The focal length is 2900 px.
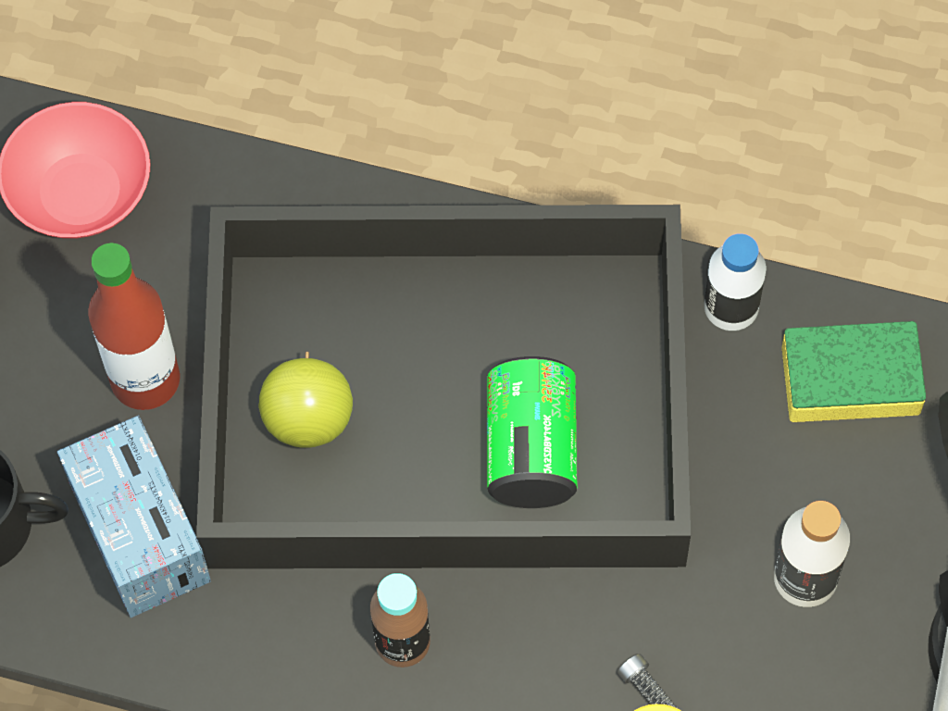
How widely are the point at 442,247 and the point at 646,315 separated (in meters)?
0.186

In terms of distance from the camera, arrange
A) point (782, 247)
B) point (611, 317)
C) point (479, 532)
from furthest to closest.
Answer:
1. point (782, 247)
2. point (611, 317)
3. point (479, 532)

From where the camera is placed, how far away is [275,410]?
2396 millimetres

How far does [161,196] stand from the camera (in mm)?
2555

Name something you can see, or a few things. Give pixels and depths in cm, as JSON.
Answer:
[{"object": "bottle", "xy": [400, 621], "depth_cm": 228.8}]

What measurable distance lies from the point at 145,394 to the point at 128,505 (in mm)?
128

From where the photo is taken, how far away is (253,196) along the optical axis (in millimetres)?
2554

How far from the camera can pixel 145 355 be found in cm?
237.6

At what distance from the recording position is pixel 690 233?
322.5cm

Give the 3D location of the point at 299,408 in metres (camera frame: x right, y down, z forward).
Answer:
(-0.144, 0.044, 2.389)

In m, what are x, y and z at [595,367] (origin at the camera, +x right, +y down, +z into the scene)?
(0.104, 0.010, 2.479)

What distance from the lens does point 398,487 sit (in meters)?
2.437

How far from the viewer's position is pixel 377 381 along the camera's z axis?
8.125 feet

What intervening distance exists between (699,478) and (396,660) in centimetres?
30.2

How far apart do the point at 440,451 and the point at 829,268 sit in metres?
0.883

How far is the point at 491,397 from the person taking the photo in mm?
2413

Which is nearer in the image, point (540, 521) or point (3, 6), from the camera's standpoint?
point (540, 521)

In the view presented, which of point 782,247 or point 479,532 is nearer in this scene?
point 479,532
